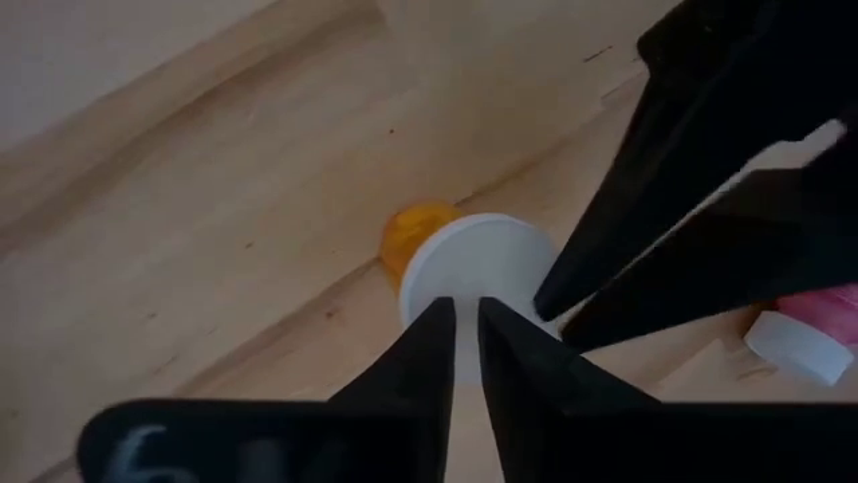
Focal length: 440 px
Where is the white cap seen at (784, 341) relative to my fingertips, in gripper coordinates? Right by 15.7 centimeters, down by 5.7 centimeters and forward by 8.0 centimeters.
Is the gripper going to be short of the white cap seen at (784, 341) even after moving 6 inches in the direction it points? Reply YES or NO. NO.
